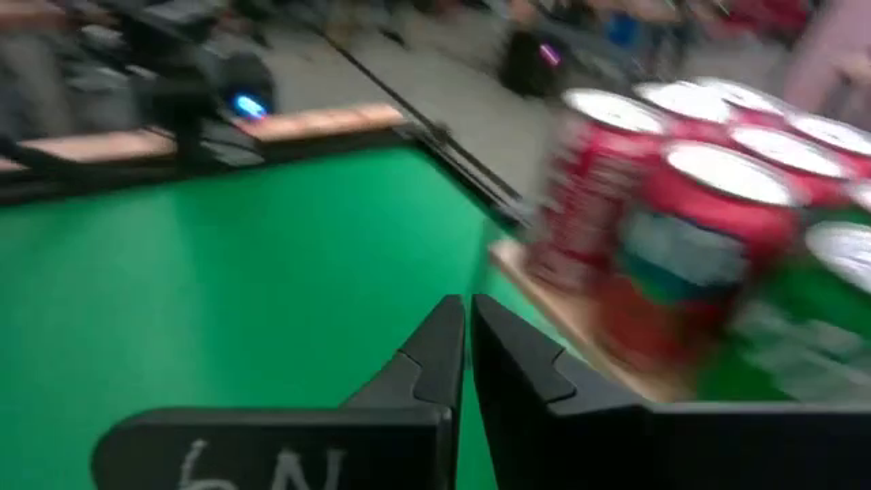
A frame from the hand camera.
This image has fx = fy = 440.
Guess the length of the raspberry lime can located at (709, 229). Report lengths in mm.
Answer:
About 123 mm
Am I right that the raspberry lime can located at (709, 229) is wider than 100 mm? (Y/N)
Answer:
N
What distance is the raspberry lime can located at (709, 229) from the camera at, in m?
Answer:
About 0.196 m
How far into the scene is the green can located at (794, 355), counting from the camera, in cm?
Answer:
About 16.0 cm
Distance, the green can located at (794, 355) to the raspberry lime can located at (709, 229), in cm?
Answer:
About 6.0 cm
